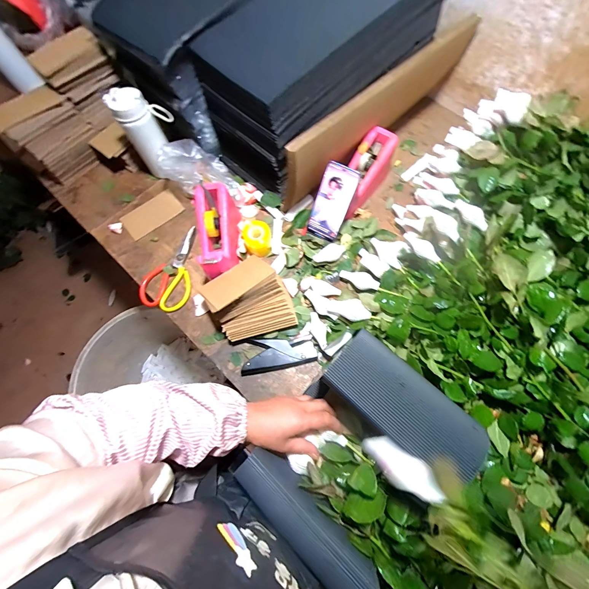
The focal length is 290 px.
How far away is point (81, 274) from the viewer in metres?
1.518

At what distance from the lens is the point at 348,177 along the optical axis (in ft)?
1.917

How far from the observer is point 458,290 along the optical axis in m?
0.503

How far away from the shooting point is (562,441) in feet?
1.539

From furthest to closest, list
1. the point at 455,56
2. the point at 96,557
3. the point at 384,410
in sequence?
the point at 455,56 > the point at 384,410 > the point at 96,557

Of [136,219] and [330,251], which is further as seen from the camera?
[136,219]

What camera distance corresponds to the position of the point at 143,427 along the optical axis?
0.357 meters

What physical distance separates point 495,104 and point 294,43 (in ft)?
1.387

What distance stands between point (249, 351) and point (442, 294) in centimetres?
40.0

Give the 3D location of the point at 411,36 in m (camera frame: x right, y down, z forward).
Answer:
(0.272, -0.600, 0.665)

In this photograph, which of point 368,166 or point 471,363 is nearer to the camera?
point 471,363

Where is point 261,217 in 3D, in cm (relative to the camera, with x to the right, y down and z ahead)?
(-8.2, -19.5, 71.9)

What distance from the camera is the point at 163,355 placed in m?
1.320

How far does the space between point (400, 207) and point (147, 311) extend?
968mm

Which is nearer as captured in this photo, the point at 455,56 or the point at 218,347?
the point at 218,347

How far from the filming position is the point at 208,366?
4.369 feet

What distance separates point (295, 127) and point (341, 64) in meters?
0.147

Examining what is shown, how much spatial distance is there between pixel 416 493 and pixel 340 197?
52.2 cm

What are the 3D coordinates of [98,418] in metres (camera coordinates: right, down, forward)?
(-0.233, 0.147, 0.339)

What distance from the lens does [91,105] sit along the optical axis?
2.362 feet

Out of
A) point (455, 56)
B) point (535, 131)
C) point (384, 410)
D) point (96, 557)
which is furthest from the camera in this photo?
point (455, 56)

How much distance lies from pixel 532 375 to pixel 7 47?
140.2 centimetres

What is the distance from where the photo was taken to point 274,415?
1.414 ft
